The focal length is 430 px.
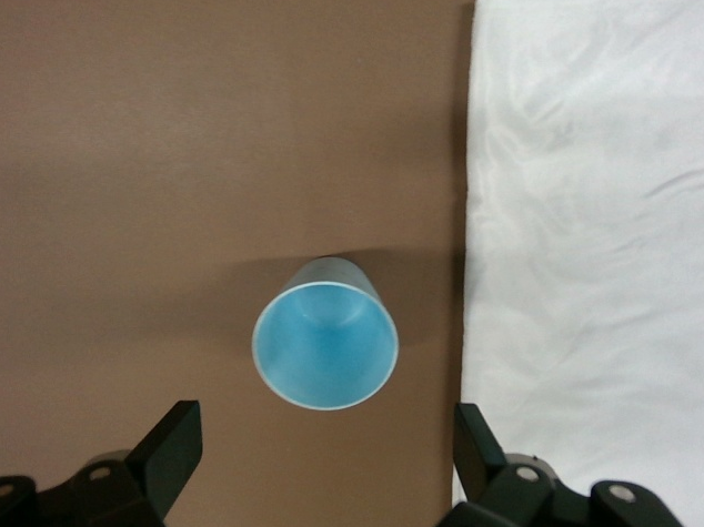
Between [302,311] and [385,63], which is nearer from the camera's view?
[385,63]

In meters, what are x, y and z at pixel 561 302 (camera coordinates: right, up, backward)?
(0.147, -0.027, -0.300)

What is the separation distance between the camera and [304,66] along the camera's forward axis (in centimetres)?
26.4

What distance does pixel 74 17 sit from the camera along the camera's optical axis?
256mm

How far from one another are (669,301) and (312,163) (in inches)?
10.55

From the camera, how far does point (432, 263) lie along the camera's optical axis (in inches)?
11.82

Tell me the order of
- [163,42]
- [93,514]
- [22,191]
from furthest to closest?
1. [22,191]
2. [163,42]
3. [93,514]

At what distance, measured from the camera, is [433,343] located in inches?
12.53

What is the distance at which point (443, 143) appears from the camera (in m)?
0.28

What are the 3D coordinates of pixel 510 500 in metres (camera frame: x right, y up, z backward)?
(0.034, -0.051, -0.090)

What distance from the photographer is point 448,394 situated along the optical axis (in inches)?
13.03

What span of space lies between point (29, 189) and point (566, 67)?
351mm

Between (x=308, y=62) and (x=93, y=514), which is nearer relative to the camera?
(x=93, y=514)

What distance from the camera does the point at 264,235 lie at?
294 millimetres

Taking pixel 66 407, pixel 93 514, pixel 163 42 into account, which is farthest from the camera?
pixel 66 407

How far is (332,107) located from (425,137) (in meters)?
0.06

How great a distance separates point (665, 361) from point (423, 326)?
182mm

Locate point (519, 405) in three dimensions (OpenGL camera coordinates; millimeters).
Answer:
(126, -108, -322)

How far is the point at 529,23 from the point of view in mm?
251

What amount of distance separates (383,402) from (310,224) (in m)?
0.15

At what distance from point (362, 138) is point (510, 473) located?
221 mm

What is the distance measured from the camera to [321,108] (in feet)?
0.89

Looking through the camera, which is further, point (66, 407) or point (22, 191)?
point (66, 407)
